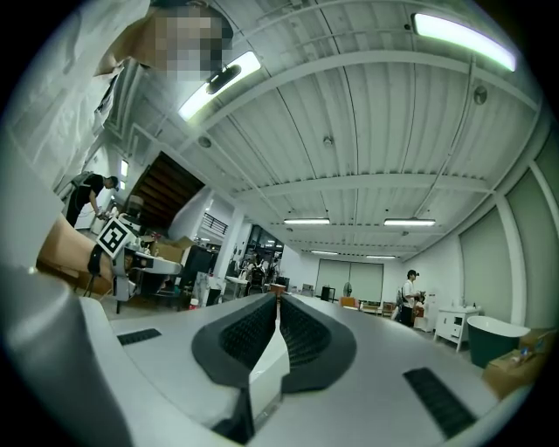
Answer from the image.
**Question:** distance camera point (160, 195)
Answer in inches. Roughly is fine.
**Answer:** 105 in

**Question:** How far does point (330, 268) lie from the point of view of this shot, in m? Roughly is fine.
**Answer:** 6.23 m

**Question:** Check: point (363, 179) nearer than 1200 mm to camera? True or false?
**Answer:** false

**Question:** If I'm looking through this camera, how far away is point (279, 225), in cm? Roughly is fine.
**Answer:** 482 cm

